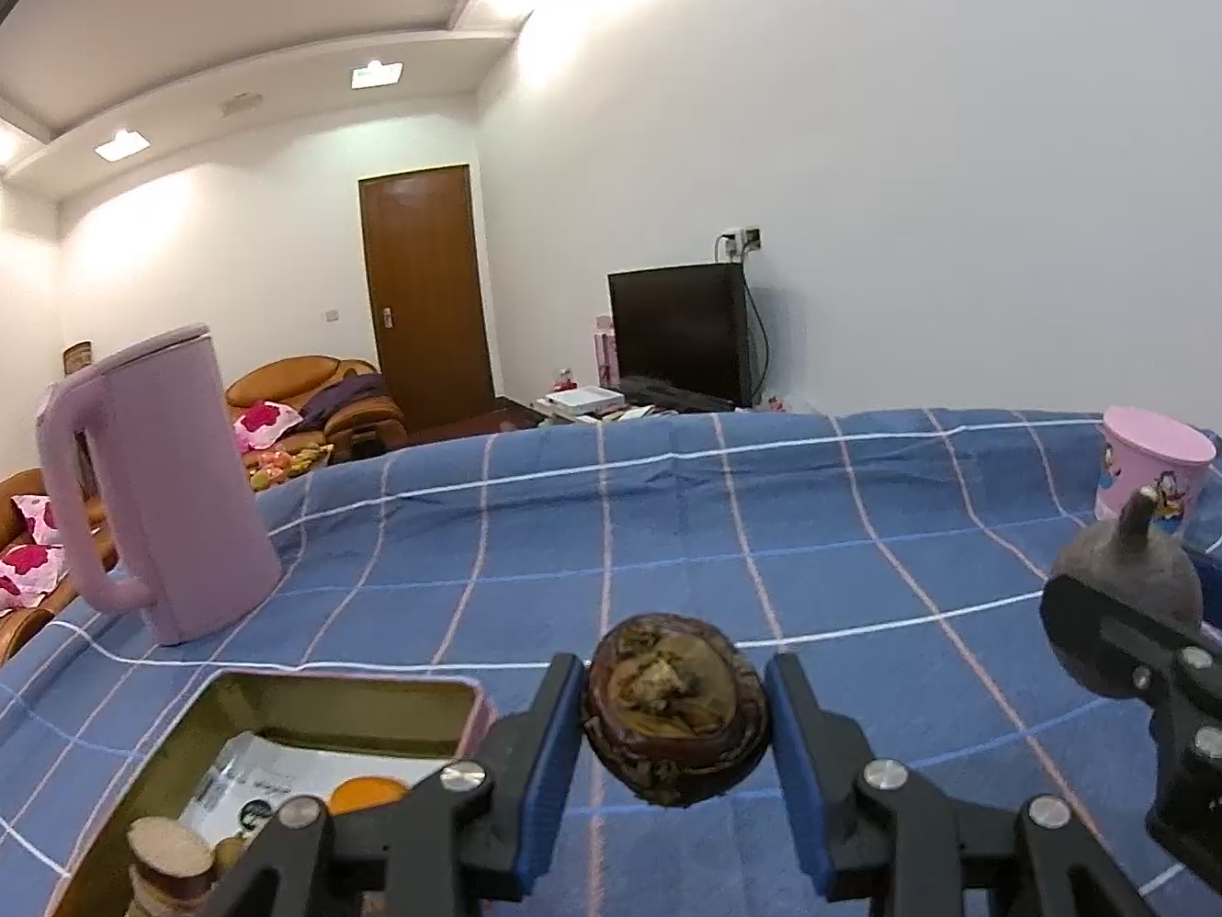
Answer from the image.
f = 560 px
Q: Which side edge of the image does the small dark wrinkled fruit at [677, 718] manage to be nearer to than the tall pink jug, right or left?
A: right
Q: Once the photo is flipped top to bottom, which side of the frame holds the tall pink jug, left or right?
A: left
Q: Imagine walking toward the camera from a point far beyond both objects along its line of sight. Which would you reach second, the small dark wrinkled fruit at [677, 718] or the tall pink jug?
A: the small dark wrinkled fruit
Q: For which would a laser rangefinder at the camera measure a longer light flight time: the small dark wrinkled fruit at [677, 718] or the tall pink jug?
A: the tall pink jug
